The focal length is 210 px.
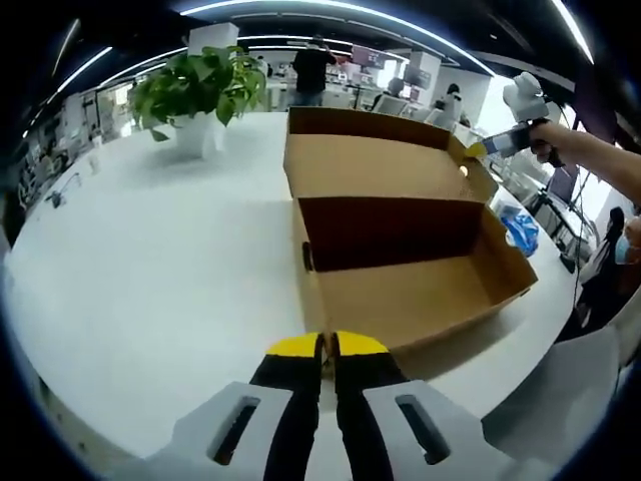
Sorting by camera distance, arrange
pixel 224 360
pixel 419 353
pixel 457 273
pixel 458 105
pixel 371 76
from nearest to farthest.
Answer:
pixel 224 360 < pixel 419 353 < pixel 457 273 < pixel 458 105 < pixel 371 76

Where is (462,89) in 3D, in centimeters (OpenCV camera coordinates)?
(350.0, -389.5, 366.2)

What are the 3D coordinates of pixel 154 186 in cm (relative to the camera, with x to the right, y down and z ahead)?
(-38.6, -11.5, 34.1)

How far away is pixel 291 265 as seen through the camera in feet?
0.84

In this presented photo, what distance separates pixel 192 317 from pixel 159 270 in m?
0.09

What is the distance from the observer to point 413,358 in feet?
0.61

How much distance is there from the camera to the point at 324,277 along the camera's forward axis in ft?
0.77

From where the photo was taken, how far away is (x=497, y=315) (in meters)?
0.22

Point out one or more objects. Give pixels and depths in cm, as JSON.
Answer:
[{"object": "white table", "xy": [150, 270], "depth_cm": 20.9}]

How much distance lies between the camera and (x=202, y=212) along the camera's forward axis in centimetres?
30.2

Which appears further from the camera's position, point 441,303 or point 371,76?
point 371,76

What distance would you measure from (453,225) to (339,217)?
0.567ft

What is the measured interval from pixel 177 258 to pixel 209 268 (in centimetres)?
5.7

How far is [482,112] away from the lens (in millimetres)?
3454

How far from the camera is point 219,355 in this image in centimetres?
16.2

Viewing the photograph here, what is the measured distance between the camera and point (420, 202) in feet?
0.75

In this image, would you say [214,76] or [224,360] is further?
[214,76]

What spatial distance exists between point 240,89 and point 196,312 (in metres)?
0.51
